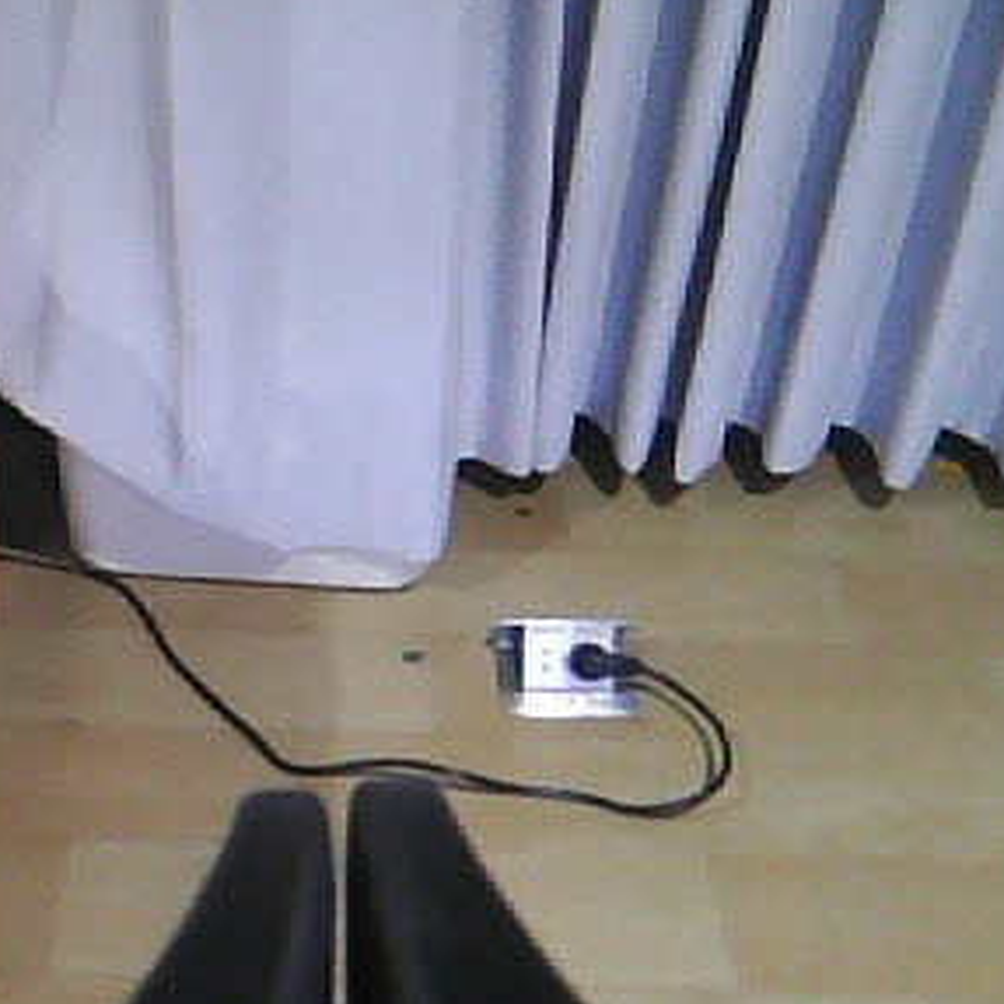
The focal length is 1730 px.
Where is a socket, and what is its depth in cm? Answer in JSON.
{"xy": [533, 648], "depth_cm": 153.2}
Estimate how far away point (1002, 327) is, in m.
1.694
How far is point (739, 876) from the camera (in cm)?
135.9
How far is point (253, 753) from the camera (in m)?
1.445
